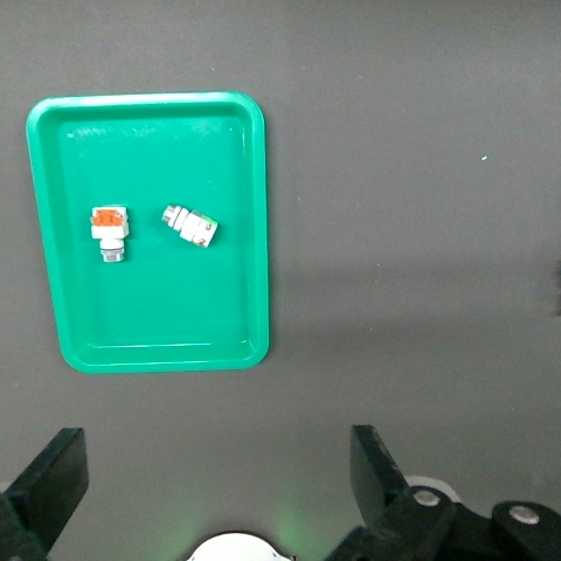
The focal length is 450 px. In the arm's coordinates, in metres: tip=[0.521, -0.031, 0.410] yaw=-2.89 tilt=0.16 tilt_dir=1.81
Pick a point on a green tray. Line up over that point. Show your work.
Green tray: at (165, 311)
Spot straight below the gripper: (240, 253)
Gap right in the picture ≈ -0.099 m
Gap up in the picture ≈ -0.076 m
Picture right, in the arm's axes = (cos(yaw), sin(yaw)) = (cos(-2.89), sin(-2.89)) = (-0.969, -0.249)
Picture up, in the arm's axes = (-sin(yaw), cos(yaw)) = (0.249, -0.969)
Move = gap right × picture right + gap up × picture up = -0.099 × (-0.969, -0.249) + (-0.076) × (0.249, -0.969) = (0.077, 0.098) m
Target = tip + move = (0.521, -0.031) + (0.077, 0.098) = (0.598, 0.067) m
Length of the move = √(0.077² + 0.098²) = 0.125 m
Lined up before the move (within 0.02 m)? 0.125 ≥ 0.02, so no
